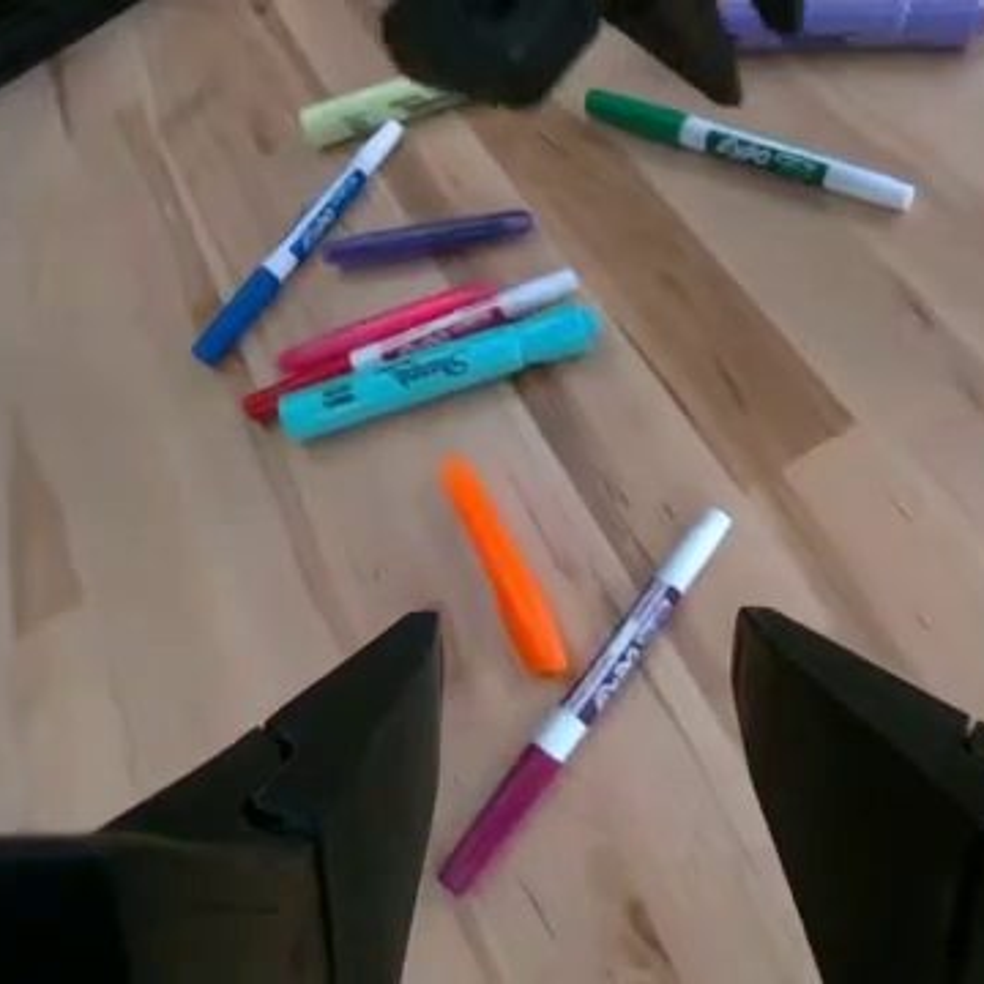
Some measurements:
Q1. If the gripper moves 0.3 metres in the direction it points, is it still short of the scattered markers at pixel (441, 345), or not? Answer yes or no.
A1. No.

Q2. Is the scattered markers at pixel (441, 345) leftward or rightward of the gripper?
A2. left

